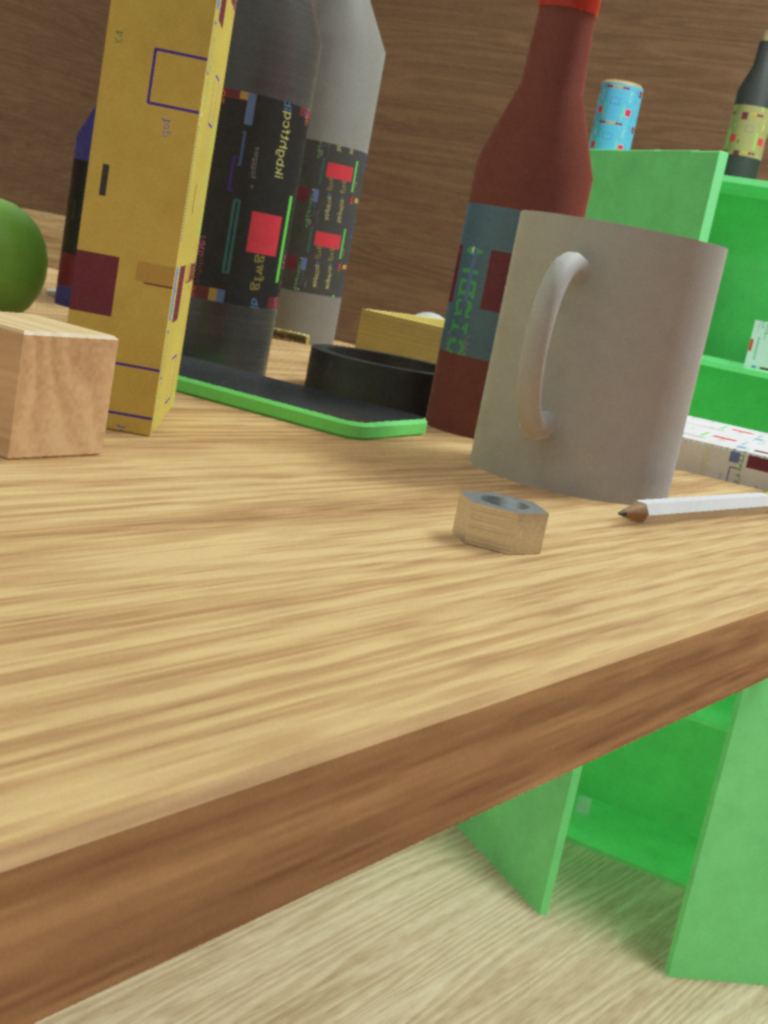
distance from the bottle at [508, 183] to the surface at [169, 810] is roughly 48.2 centimeters
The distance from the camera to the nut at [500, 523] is 38.6 centimeters.
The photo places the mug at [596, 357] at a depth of 50.7 centimeters.
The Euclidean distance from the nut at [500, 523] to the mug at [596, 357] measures 14.7 centimeters.
